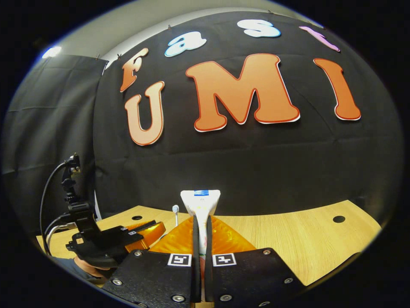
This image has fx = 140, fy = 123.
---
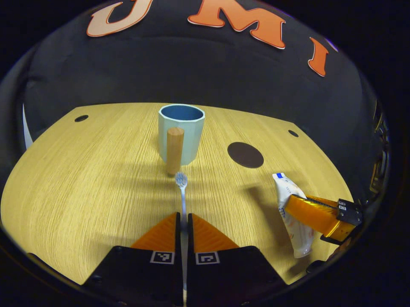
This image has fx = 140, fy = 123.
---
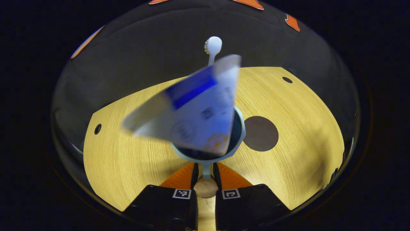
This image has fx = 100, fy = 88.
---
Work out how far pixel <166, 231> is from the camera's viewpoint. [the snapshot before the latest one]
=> 9.4 cm
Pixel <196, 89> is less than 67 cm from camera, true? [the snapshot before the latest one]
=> Yes
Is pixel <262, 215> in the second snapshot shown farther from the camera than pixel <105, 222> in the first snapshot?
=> No
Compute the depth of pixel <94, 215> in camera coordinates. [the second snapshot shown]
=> 12.1 cm
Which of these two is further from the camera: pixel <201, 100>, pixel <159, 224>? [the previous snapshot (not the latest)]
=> Pixel <201, 100>
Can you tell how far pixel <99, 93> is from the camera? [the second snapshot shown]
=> 32.9 cm
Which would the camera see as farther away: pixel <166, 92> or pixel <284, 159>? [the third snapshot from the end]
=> Pixel <166, 92>
